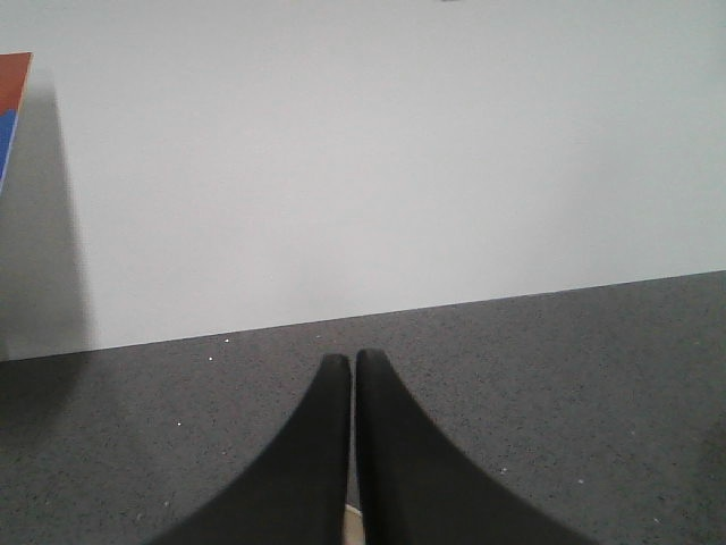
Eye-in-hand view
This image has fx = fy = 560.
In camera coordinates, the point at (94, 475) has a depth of 49.4cm.
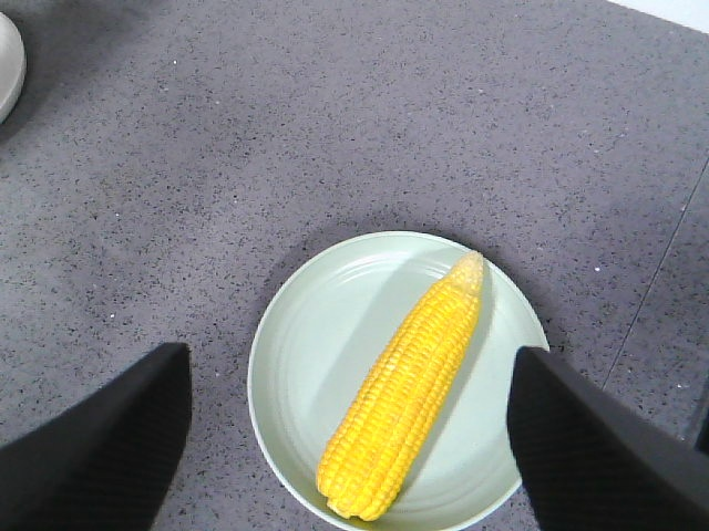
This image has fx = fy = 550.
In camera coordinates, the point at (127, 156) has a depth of 47.8cm.
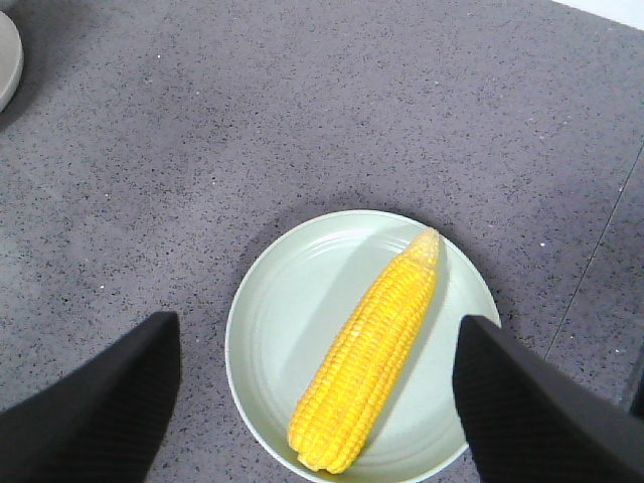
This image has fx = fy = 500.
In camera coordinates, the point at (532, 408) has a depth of 8.4cm.
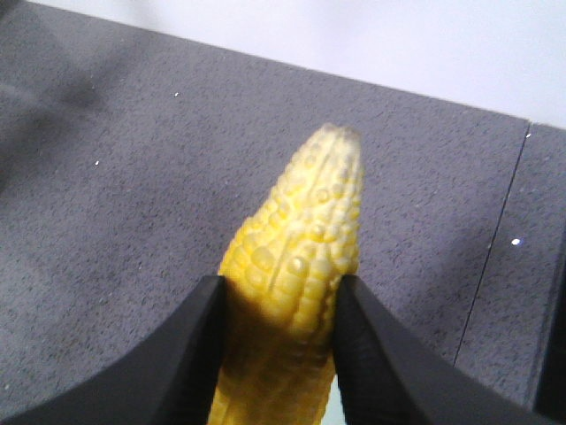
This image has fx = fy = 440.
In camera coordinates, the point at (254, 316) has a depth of 11.0cm.
